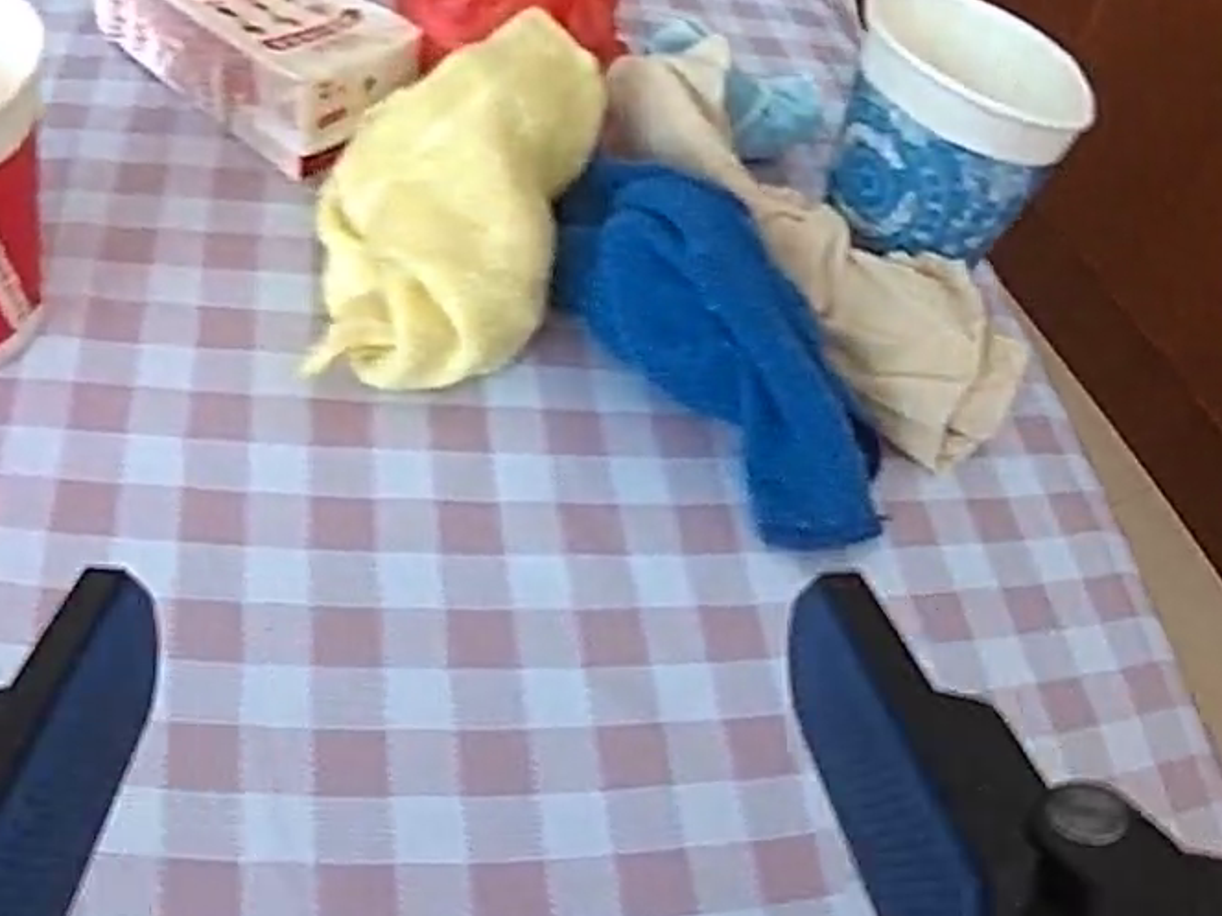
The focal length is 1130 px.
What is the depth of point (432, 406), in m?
0.278
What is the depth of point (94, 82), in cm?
35.3
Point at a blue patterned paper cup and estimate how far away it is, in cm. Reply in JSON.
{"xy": [959, 122], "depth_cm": 28.0}
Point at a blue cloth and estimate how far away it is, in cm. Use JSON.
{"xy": [725, 334], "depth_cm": 26.5}
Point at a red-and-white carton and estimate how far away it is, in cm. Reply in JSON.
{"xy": [255, 39], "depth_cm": 32.2}
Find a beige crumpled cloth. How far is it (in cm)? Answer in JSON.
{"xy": [918, 334], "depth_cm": 28.3}
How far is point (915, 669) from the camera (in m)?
0.094
